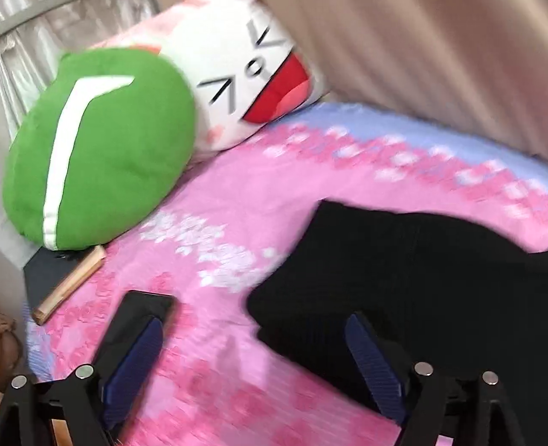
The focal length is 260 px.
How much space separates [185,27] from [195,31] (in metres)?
0.021

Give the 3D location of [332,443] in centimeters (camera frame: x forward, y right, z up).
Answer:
(12.6, 4.4, -14.7)

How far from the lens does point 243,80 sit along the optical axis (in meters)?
0.410

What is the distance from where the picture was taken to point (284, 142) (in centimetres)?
45.2

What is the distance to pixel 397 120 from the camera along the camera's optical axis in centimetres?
45.8

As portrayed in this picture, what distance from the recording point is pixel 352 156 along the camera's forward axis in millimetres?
384

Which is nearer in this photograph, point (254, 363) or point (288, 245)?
point (254, 363)

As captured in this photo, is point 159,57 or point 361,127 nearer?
point 159,57

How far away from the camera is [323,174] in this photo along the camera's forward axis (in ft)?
1.178

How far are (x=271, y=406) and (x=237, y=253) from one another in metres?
0.161

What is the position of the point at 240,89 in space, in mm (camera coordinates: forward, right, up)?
(415, -55, 236)

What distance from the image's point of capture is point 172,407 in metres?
0.155

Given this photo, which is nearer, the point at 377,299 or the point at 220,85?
the point at 377,299

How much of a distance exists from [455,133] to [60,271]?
70.7cm

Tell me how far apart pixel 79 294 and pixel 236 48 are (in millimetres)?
458

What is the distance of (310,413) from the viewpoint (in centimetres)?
14.6

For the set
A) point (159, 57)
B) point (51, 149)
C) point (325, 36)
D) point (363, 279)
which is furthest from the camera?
point (325, 36)

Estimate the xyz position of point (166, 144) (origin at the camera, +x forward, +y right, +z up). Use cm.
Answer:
(32.9, -14.7, 11.1)

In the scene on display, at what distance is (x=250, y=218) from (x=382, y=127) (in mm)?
327

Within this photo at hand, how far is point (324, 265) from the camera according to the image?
0.221m

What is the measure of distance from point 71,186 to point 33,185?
2.48 inches

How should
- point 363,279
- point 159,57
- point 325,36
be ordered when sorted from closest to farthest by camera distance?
point 363,279
point 159,57
point 325,36

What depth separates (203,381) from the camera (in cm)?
17.2
